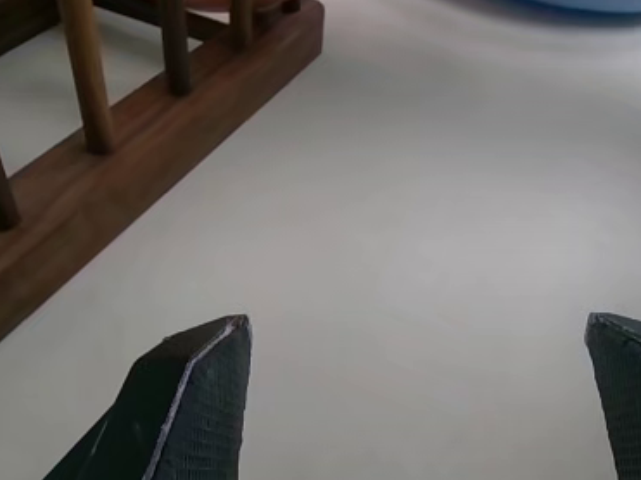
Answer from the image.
depth of pixel (294, 138)
[A] 242 mm [B] 615 mm [C] 386 mm
A

Which is farther from the spot the photo was taken from, pixel (144, 90) or pixel (501, 391)?
[A] pixel (501, 391) [B] pixel (144, 90)
B

Need the farther of pixel (88, 239) and pixel (246, 361) from the camera.
[A] pixel (246, 361) [B] pixel (88, 239)
B

